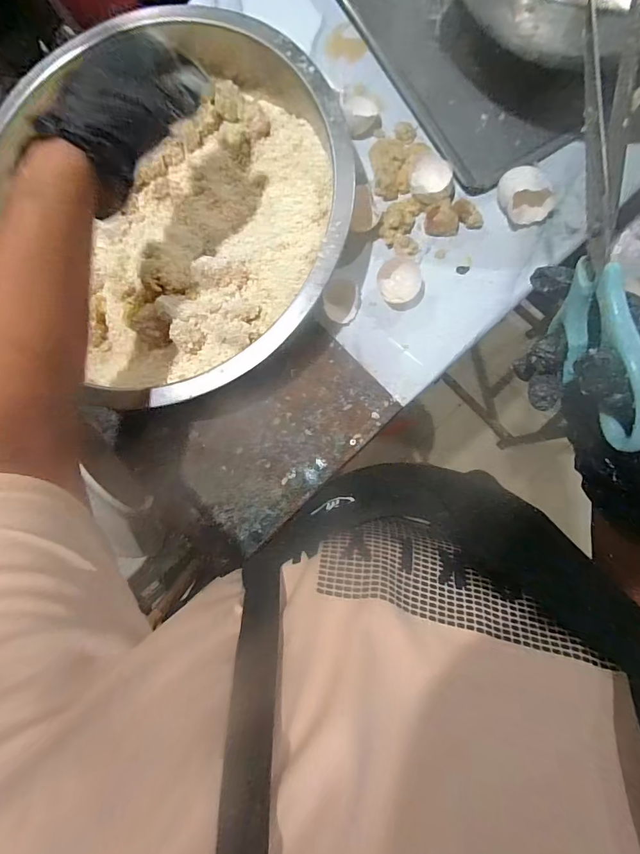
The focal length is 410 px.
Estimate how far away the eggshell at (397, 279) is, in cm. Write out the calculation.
Endpoints: (398, 257), (398, 307)
Real span ≈ 4.9 cm
Span in the image = 307 - 257 = 50 px
Distance from the camera = focal length * real span / span in the image = 410 * 4.9 / 50 = 40.2 cm
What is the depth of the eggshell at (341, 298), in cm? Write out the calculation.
Endpoints: (341, 277), (341, 325)
Real span ≈ 4.7 cm
Span in the image = 325 - 277 = 48 px
Distance from the camera = focal length * real span / span in the image = 410 * 4.7 / 48 = 40.1 cm
